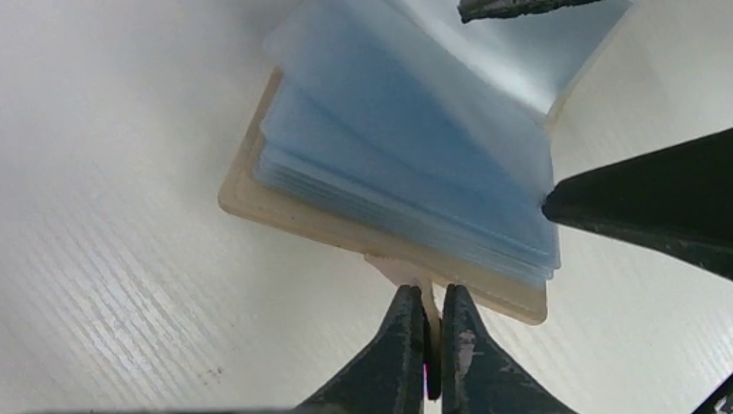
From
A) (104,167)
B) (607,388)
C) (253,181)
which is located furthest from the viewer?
(607,388)

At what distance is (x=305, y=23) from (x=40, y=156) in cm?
9.2

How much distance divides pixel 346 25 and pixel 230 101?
0.163ft

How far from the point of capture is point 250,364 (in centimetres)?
21.2

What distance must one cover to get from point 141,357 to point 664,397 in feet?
0.68

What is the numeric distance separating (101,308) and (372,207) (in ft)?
0.32

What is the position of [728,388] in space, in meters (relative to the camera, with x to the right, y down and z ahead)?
(0.162, 0.082, 0.252)

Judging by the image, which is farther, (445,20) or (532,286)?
(445,20)

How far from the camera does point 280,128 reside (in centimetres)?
16.7

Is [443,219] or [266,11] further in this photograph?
[266,11]

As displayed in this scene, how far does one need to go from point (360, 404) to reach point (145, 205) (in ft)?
0.48

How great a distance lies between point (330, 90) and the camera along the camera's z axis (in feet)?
0.57

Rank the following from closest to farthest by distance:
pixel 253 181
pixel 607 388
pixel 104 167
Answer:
1. pixel 253 181
2. pixel 104 167
3. pixel 607 388

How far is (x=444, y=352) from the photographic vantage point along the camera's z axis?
9.7 centimetres

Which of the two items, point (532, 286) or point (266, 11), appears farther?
point (266, 11)

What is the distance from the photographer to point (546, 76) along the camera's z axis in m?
0.21

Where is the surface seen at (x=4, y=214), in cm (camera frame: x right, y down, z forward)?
(-10.9, 0.2, 19.8)

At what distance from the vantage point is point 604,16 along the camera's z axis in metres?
0.21

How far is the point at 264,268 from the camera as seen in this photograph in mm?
212

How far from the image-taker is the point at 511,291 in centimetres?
17.6

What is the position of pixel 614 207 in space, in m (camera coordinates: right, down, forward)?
(0.066, 0.000, 0.156)

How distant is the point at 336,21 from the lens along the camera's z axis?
0.607 feet

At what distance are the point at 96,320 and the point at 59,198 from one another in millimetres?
40
